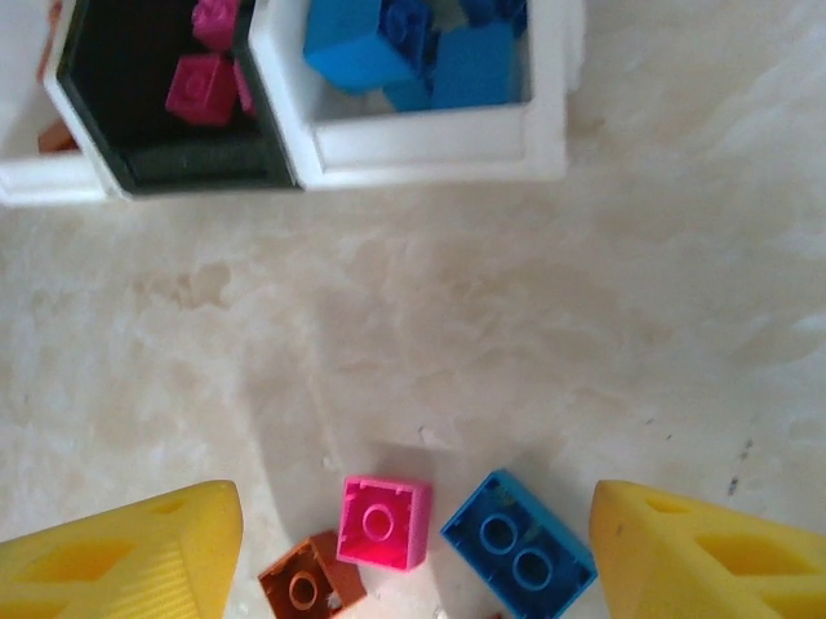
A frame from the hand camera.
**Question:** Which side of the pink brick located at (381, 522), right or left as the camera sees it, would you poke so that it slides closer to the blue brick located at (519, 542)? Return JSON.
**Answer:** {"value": "left"}

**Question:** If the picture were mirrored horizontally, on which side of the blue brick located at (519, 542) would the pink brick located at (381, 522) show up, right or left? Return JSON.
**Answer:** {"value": "right"}

